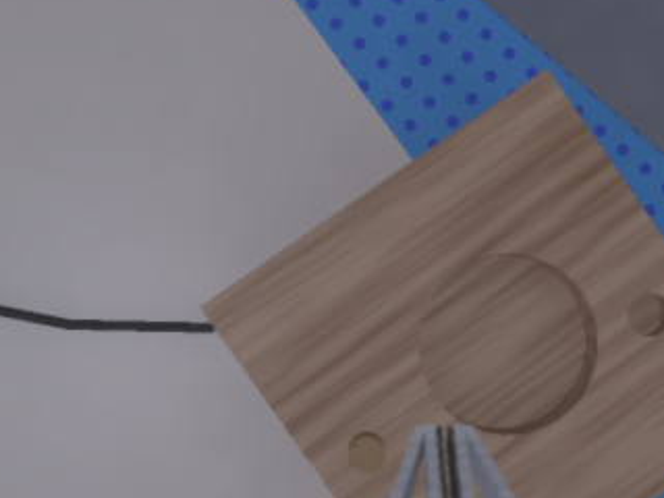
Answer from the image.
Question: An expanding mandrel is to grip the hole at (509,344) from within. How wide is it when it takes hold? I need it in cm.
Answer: about 5.2 cm

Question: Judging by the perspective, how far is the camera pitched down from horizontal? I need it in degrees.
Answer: about 86°

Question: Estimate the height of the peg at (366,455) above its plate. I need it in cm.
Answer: about 0.7 cm

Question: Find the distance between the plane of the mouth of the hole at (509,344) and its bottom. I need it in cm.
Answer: about 1.1 cm

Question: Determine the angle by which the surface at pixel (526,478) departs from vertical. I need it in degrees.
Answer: about 90°

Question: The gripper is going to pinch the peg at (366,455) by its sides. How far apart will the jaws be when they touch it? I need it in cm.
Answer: about 1.0 cm

